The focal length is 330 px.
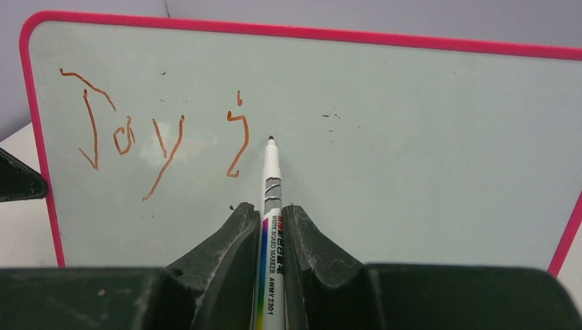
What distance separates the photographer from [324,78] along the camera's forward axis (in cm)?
19.9

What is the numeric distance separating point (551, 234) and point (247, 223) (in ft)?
0.670

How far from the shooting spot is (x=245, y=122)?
211 millimetres

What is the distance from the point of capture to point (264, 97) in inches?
8.07

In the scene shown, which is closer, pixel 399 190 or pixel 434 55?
pixel 434 55

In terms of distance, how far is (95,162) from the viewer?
0.748 ft

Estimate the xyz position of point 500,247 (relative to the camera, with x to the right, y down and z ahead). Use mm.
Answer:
(136, 54, 218)

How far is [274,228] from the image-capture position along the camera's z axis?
0.124 metres

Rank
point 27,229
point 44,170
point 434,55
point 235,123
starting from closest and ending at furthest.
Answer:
1. point 434,55
2. point 235,123
3. point 44,170
4. point 27,229

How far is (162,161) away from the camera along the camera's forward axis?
0.223 m

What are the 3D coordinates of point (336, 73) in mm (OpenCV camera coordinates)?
(27, -54, 197)

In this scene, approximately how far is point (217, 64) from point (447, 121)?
0.465 feet

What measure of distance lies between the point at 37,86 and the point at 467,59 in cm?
27.2

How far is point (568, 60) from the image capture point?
18.4 centimetres

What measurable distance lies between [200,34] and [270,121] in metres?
0.066

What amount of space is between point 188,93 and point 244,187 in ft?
0.233

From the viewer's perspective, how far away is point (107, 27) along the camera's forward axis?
201 millimetres

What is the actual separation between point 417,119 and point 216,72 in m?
0.125

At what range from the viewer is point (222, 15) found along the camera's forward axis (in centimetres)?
63.0

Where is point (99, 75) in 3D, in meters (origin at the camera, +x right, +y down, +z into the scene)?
(-0.125, -0.058, 0.210)

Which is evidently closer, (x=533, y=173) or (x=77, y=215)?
(x=533, y=173)

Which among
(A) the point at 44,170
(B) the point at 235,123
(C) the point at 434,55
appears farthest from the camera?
(A) the point at 44,170

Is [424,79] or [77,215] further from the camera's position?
[77,215]
